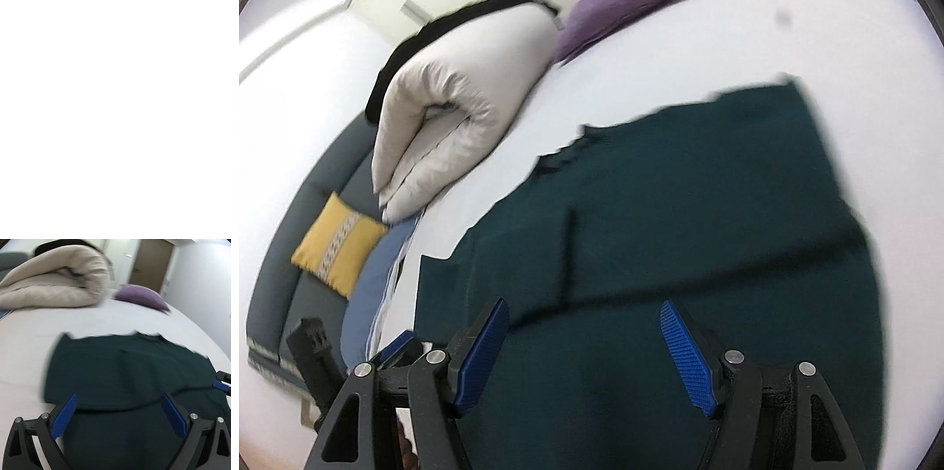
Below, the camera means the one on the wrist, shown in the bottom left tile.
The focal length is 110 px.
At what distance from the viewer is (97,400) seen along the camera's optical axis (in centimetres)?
15.5

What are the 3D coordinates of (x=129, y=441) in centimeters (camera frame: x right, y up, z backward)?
(1.9, -12.1, -11.6)

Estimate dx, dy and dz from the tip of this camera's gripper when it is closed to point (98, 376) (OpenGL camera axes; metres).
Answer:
(-0.035, 0.005, -0.064)

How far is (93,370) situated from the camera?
0.648ft

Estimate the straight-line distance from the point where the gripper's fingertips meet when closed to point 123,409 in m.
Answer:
0.051

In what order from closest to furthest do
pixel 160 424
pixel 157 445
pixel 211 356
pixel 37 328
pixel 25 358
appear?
pixel 157 445 → pixel 160 424 → pixel 25 358 → pixel 37 328 → pixel 211 356

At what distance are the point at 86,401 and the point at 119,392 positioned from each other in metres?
0.057

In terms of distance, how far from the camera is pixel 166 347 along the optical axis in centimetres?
33.1

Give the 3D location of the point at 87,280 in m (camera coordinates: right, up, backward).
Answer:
(-0.134, 0.349, -0.414)

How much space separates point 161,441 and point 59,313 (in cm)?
52.8

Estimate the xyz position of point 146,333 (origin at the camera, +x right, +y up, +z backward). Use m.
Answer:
(0.114, 0.076, -0.382)

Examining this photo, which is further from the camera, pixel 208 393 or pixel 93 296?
pixel 93 296

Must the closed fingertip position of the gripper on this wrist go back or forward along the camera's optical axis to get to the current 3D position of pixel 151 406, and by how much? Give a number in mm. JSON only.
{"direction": "forward", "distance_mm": 36}

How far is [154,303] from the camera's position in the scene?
673mm

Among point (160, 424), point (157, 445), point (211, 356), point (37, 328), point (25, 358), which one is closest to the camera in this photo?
point (157, 445)

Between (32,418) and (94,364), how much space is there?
0.154 m

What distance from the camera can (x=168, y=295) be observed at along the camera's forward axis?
6.880 feet

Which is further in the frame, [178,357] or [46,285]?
[46,285]

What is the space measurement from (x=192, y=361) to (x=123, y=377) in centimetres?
25.9

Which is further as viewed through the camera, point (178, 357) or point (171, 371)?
point (178, 357)

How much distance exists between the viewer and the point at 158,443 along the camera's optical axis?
114 mm

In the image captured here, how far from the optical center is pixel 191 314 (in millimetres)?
1480

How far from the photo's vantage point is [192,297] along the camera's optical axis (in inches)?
54.86

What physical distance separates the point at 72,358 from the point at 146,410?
170 millimetres

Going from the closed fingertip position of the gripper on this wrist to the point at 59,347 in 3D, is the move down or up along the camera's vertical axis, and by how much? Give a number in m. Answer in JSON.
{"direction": "up", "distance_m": 0.060}

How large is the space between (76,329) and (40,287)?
0.391 meters

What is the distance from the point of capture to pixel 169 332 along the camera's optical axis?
1.455ft
